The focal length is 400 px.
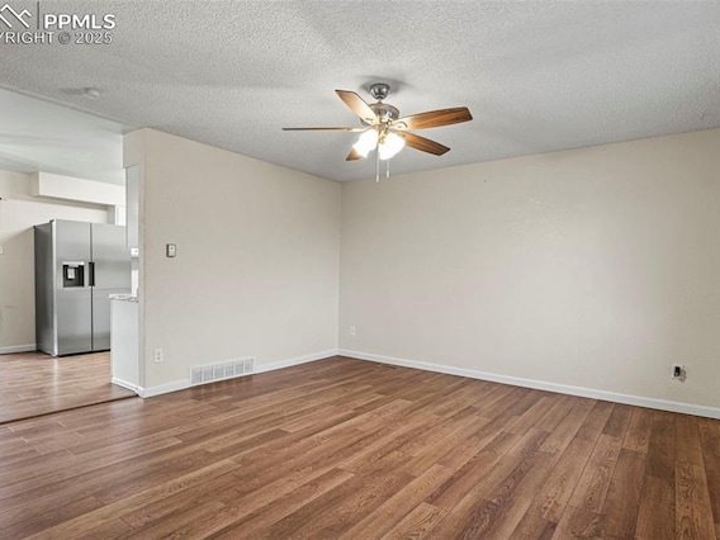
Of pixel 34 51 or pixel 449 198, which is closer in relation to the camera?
pixel 34 51

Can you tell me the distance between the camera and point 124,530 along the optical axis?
74.5 inches

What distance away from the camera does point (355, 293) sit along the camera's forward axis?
5946mm

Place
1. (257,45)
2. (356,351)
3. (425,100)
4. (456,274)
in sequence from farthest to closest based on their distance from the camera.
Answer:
(356,351)
(456,274)
(425,100)
(257,45)

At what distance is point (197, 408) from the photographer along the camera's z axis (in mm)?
3597

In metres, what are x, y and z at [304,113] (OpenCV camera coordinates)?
(-0.47, -1.32, 3.40)

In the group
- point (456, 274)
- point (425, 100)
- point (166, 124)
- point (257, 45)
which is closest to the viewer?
point (257, 45)

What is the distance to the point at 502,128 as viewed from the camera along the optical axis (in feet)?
12.1

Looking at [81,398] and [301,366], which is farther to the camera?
[301,366]

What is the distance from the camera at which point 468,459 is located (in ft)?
8.83

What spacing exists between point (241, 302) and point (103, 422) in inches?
73.6

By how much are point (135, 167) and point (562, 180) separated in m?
4.41

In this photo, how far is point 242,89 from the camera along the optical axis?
297 cm

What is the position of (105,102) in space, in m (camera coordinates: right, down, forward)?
(-2.05, -1.35, 3.26)

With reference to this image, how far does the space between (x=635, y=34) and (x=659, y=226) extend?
2.25m

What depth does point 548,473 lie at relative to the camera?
2.52m

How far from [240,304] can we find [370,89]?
2.94 m

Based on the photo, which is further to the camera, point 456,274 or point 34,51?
point 456,274

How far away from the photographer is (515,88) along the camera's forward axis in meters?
2.87

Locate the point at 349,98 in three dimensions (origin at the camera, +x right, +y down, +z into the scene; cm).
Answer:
(-7, -104, 244)

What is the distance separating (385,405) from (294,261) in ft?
7.95

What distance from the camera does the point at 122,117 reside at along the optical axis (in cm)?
361

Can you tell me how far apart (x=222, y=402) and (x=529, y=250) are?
3575 millimetres
